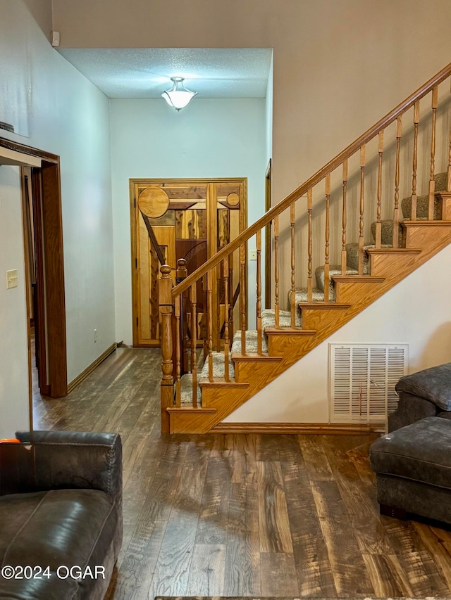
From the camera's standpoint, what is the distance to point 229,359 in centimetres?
449

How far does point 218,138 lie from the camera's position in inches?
265

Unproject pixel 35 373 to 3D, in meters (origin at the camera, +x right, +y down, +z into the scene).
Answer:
(-1.94, 0.75, 5.99)

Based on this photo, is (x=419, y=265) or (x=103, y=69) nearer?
(x=419, y=265)

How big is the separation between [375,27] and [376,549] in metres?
3.91

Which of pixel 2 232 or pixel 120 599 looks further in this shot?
pixel 2 232

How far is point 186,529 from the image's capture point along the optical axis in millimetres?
2756

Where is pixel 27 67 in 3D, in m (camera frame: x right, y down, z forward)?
(-1.40, -1.64, 4.15)

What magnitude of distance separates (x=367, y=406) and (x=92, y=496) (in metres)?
2.37

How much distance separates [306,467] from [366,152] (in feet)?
8.56

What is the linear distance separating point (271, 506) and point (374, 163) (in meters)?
2.94

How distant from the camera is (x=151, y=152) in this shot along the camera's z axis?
22.2ft

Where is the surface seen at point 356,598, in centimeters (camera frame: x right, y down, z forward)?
(50, 113, 221)

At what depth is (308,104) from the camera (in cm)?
476

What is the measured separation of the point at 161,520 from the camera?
9.34 ft

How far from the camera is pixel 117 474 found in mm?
2346

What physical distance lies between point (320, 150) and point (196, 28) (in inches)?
55.2

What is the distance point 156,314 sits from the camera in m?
7.05

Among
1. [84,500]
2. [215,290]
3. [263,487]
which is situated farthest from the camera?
[215,290]

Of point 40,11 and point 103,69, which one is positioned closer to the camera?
point 40,11

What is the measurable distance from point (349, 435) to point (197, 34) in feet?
10.9

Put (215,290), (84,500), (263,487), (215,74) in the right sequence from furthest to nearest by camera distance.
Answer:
(215,290) → (215,74) → (263,487) → (84,500)

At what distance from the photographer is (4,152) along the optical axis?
2.86 metres
